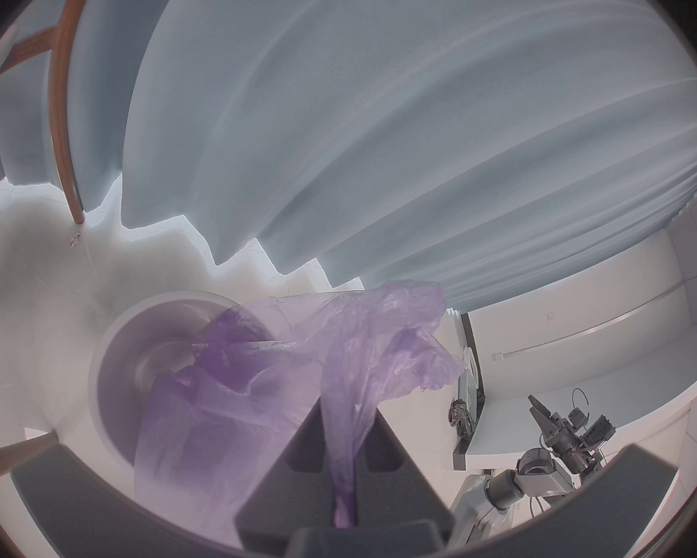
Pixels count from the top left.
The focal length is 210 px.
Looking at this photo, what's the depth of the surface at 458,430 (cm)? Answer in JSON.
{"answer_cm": 118}

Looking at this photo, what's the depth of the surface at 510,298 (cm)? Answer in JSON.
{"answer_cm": 175}

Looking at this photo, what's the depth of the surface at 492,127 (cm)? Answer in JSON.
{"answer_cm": 20}

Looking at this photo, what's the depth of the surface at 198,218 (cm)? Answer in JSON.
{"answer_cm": 37}

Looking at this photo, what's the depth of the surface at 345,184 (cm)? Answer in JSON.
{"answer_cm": 30}

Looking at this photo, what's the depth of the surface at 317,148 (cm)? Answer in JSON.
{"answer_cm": 22}

